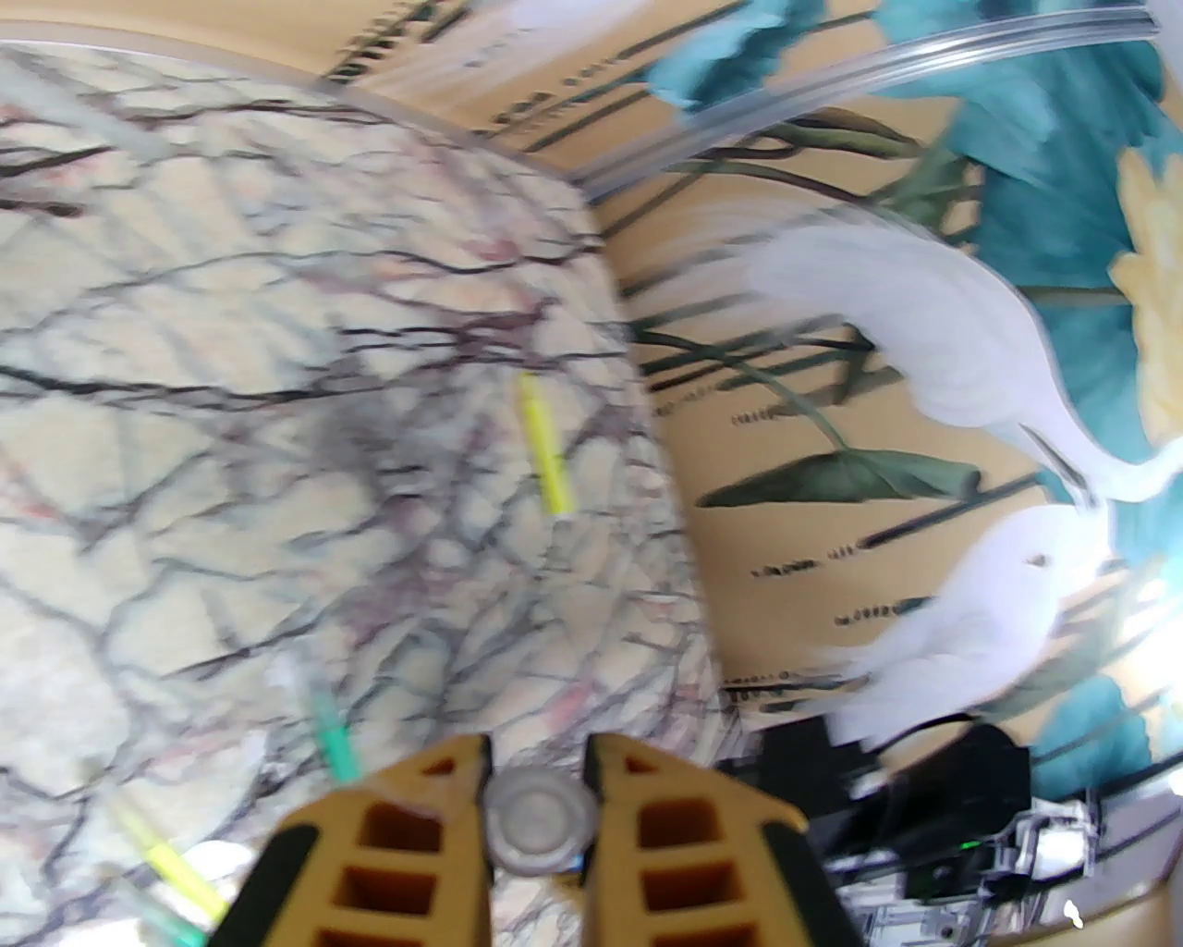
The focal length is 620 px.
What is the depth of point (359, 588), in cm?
32.4
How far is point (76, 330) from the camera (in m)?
0.215
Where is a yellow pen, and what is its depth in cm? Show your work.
Pixel: (536, 415)
Edge pixels: (525, 372), (563, 518)
Size in the image = √((563 - 525)² + (518 - 372)²) = 151 px
Real size ≈ 12.3 cm
Depth = focal length · real size / size in the image = 620 · 12.3 / 151 = 50.5 cm
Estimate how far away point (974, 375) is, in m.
0.554
